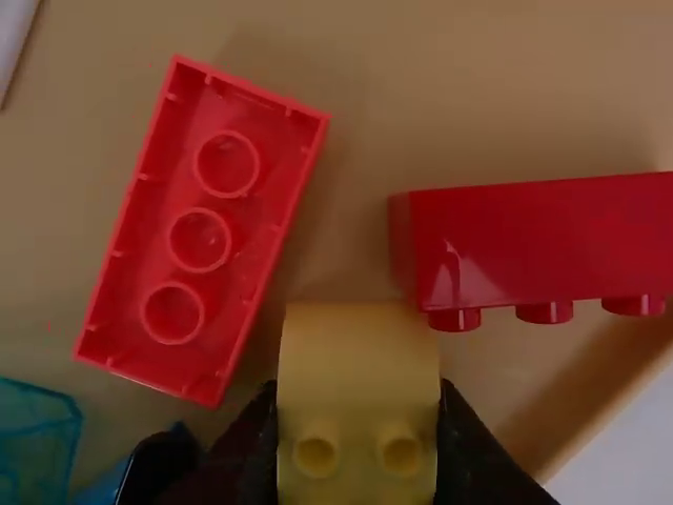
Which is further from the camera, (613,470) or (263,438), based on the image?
(613,470)

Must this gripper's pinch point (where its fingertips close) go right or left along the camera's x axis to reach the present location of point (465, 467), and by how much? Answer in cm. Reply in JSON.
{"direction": "right", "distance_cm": 1.7}

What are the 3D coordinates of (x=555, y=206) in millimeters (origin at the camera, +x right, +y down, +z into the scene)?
(35, -8, 68)

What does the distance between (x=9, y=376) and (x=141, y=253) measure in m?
0.05

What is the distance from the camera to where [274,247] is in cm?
8.2

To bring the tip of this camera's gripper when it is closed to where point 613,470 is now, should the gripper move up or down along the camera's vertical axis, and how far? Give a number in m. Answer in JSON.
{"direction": "down", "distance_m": 0.021}

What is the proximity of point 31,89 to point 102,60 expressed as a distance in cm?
1.8

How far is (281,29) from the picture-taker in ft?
0.30

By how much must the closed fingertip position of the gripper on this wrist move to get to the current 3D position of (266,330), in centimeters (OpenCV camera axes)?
(-2.0, -1.6, 0.5)

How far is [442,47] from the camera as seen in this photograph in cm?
9.1

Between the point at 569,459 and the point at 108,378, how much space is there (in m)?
0.11

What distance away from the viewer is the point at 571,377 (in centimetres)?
9.8

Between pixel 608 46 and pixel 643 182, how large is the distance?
0.04 m

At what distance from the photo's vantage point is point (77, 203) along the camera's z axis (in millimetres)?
95

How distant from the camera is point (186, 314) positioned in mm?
89

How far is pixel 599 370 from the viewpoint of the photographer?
97 mm

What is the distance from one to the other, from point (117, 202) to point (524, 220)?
88mm

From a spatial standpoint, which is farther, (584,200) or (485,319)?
(485,319)

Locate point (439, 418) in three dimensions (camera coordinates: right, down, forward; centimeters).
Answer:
(1.7, 3.0, 7.6)

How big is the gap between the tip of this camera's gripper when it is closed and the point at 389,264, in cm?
3.4

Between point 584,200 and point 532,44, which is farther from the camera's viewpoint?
point 532,44

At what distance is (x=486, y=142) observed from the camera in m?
0.09

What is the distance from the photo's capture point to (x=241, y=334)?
84mm

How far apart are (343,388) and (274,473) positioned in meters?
0.02

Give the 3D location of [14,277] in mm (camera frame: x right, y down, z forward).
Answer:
(-79, 5, 96)
